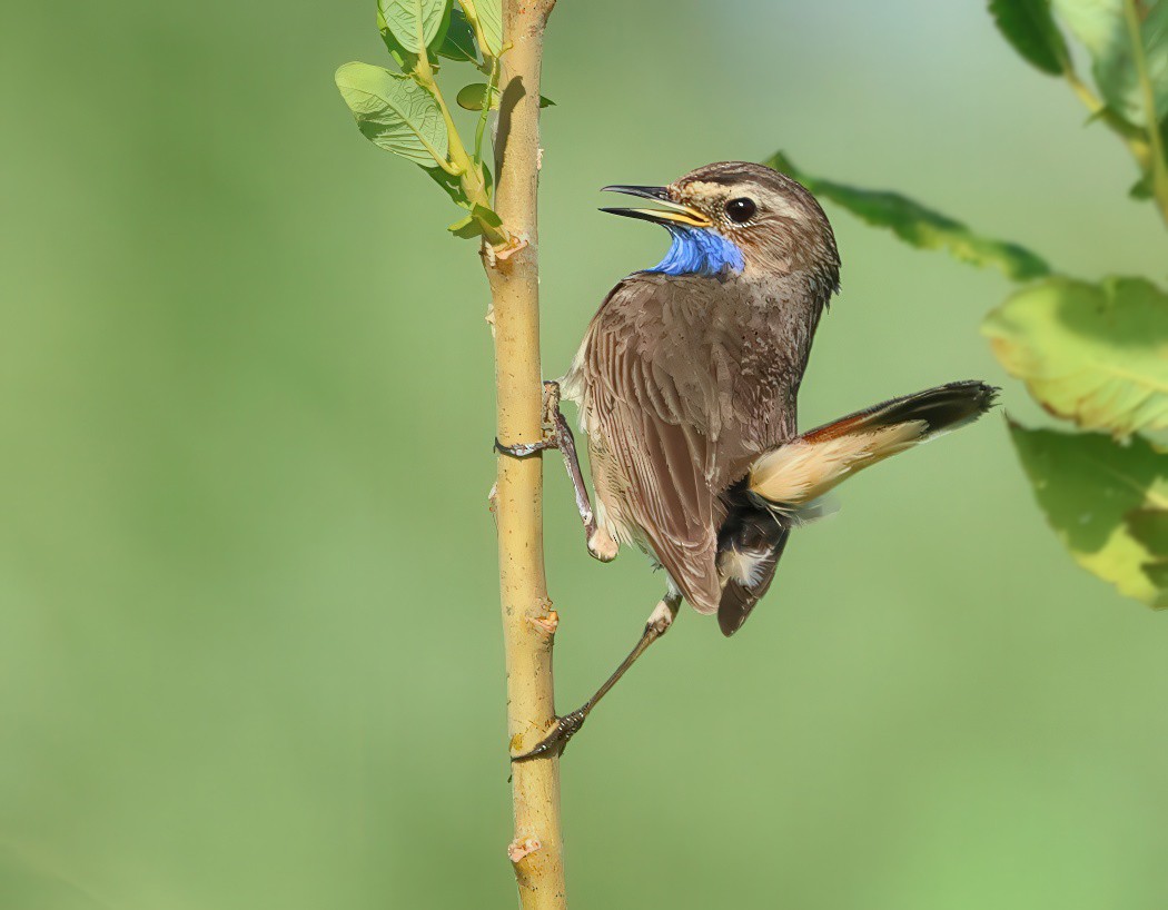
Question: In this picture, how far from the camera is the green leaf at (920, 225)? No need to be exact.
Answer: roughly 27 cm

